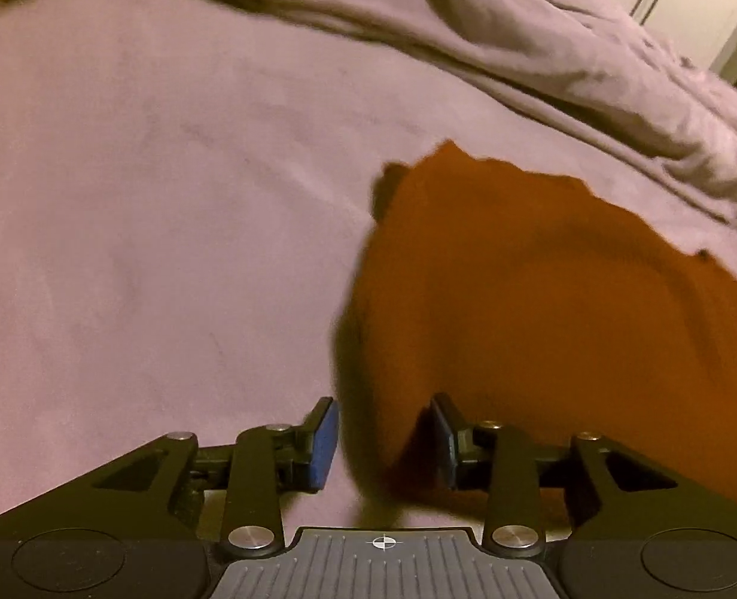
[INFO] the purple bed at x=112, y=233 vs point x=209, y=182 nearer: the purple bed at x=112, y=233
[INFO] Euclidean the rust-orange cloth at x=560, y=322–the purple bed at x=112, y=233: 9 inches
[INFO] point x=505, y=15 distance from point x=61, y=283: 19 inches
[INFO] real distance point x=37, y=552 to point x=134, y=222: 7 inches
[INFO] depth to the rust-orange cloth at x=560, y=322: 8 inches
